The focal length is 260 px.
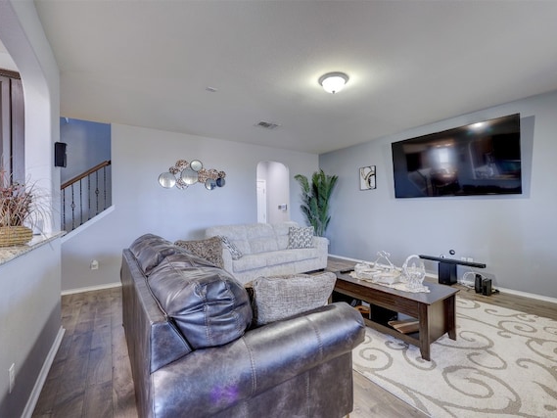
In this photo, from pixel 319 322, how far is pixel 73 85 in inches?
140

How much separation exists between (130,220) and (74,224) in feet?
3.57

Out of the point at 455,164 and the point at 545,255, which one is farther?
the point at 455,164

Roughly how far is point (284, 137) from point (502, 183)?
3494 mm

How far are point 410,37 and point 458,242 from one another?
314cm

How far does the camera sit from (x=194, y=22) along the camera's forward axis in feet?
6.54

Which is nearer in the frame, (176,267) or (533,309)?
(176,267)

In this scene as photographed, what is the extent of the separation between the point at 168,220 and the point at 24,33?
3240 millimetres

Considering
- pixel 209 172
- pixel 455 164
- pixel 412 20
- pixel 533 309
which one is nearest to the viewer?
pixel 412 20

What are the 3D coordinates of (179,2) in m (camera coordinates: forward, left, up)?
(1.81, 0.66, 1.39)

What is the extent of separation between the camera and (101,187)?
4.74m

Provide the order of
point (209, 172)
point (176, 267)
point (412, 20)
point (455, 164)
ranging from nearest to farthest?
point (176, 267) < point (412, 20) < point (455, 164) < point (209, 172)

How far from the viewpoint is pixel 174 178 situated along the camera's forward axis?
468cm

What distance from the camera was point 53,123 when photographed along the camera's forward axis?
2309mm

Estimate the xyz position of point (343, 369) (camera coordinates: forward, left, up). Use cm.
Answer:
(131, -33, -81)

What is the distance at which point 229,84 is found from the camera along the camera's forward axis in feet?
9.64

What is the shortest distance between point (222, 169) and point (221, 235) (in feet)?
5.13

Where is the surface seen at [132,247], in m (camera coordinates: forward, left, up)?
(2.38, 1.27, -0.34)

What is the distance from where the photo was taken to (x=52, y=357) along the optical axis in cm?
215

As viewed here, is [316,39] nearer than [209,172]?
Yes

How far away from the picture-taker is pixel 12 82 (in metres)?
2.43

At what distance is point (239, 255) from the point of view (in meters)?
4.04

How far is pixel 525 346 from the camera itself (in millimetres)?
2080
